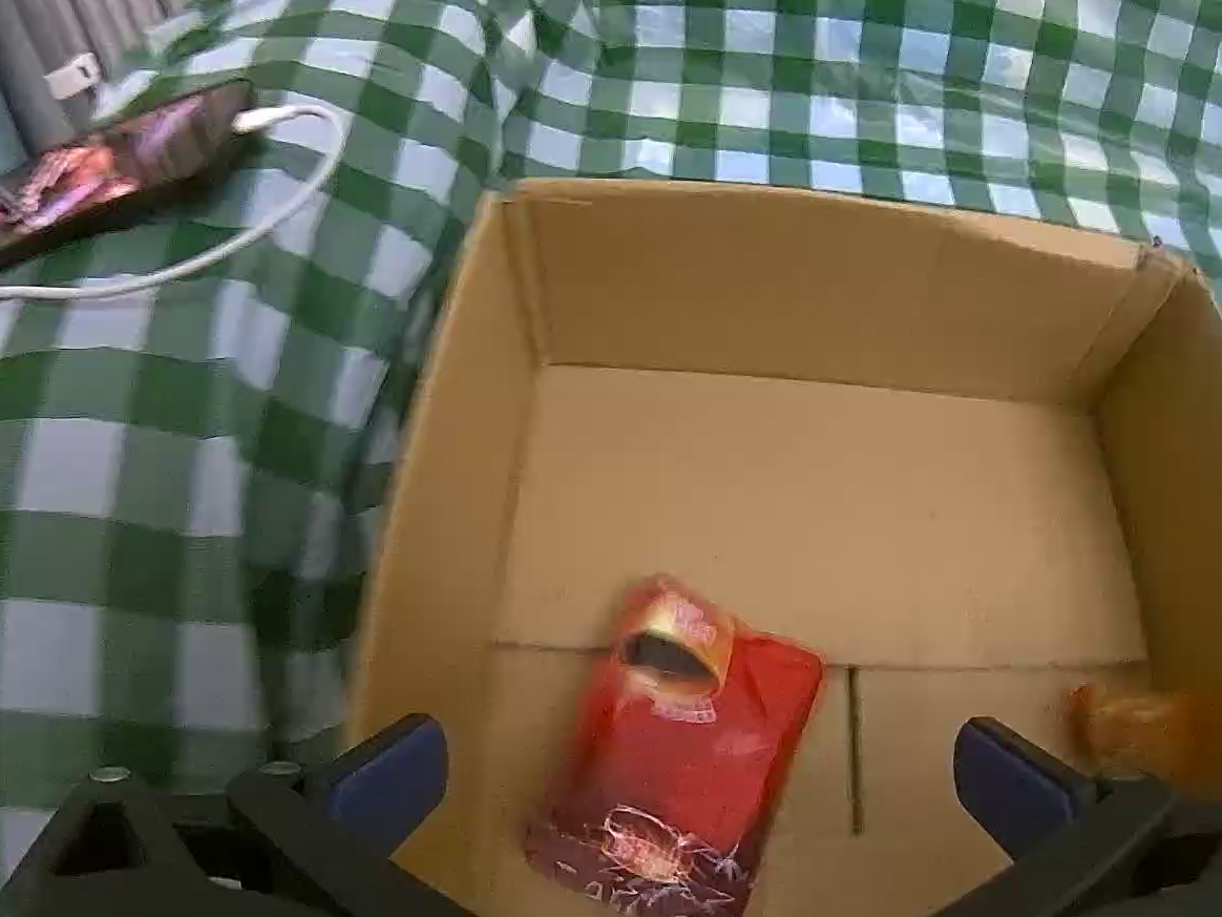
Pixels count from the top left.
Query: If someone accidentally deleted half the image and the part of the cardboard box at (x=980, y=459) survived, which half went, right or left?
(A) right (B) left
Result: B
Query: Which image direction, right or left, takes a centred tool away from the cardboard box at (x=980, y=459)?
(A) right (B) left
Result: B
